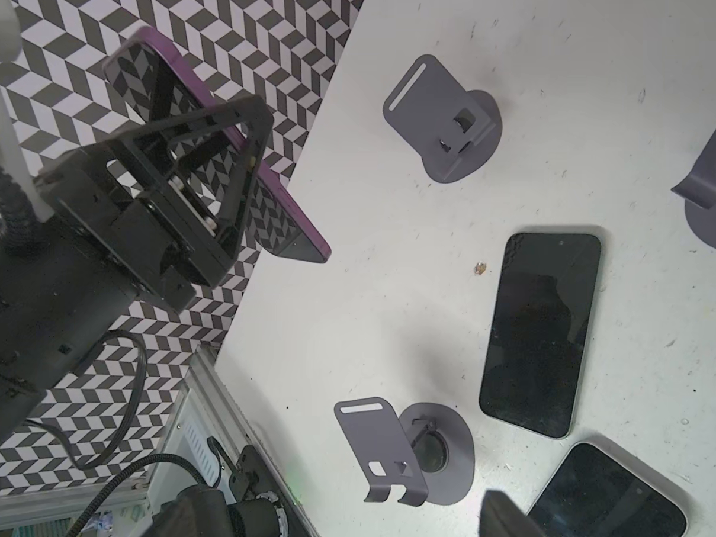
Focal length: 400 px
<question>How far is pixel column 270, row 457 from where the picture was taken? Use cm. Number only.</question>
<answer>49.6</answer>
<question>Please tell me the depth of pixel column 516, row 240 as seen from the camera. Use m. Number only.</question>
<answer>0.353</answer>
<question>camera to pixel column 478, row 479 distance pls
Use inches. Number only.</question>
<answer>13.1</answer>
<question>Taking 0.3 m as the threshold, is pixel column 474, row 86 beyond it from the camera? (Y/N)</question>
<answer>Y</answer>
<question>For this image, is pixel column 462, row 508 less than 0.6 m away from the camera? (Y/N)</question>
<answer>Y</answer>
